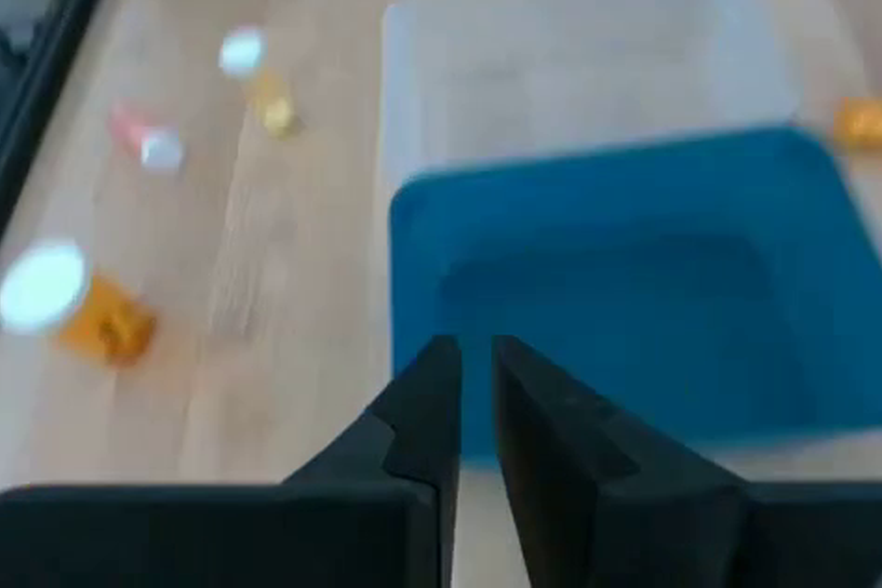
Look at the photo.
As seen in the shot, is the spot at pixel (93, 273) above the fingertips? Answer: yes
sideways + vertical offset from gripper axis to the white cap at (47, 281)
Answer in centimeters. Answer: left by 19.0 cm, down by 5.3 cm
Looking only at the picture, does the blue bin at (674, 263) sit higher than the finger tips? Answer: yes
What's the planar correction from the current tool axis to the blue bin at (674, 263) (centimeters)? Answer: right by 11.5 cm, down by 4.9 cm
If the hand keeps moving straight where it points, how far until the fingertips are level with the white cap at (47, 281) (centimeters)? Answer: roughly 16.8 cm
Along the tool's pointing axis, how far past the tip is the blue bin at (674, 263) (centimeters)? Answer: roughly 18.5 cm
